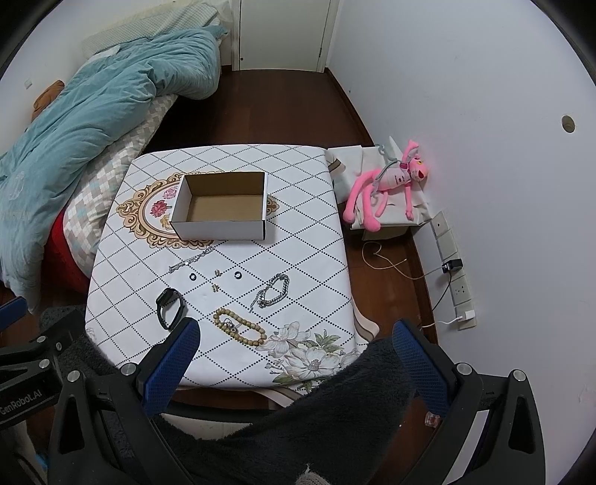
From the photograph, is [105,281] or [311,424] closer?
[311,424]

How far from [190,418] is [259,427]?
0.14m

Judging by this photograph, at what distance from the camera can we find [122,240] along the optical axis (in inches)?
16.23

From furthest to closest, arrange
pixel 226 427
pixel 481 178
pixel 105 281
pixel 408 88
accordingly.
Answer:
1. pixel 408 88
2. pixel 481 178
3. pixel 105 281
4. pixel 226 427

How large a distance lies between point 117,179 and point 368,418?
0.80 meters

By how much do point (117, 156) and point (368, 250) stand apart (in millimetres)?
1034

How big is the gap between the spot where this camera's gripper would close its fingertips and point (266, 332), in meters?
0.28

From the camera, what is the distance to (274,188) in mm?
512

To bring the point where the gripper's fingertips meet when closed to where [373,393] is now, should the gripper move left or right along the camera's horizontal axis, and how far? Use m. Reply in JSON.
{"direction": "right", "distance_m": 0.115}

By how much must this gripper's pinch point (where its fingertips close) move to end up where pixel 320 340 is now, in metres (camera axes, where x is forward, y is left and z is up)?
(0.255, -0.041, -0.117)

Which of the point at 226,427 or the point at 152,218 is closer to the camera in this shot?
the point at 226,427

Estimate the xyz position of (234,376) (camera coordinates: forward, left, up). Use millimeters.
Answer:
(339, 104, -206)

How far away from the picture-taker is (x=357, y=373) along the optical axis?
1.074 feet

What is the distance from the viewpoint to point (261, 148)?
1.863 ft

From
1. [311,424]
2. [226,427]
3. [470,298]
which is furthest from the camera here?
[470,298]

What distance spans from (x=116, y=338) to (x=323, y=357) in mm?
406

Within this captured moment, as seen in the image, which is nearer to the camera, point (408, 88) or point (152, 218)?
point (152, 218)

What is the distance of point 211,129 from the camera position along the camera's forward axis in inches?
48.94

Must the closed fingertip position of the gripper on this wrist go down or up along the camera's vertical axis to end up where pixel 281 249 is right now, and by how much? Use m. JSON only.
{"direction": "up", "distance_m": 0.045}

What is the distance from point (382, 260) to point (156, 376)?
1.00 m

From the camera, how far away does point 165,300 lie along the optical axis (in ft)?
1.20

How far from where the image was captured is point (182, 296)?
38.6 cm

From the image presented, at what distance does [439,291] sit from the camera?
30.38 inches

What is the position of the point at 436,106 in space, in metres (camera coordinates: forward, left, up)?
(0.626, -0.539, 0.564)

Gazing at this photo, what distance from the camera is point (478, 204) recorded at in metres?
0.55

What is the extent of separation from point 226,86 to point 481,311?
2.26 m

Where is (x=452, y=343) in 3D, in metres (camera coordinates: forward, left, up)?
(0.676, -0.592, -0.342)
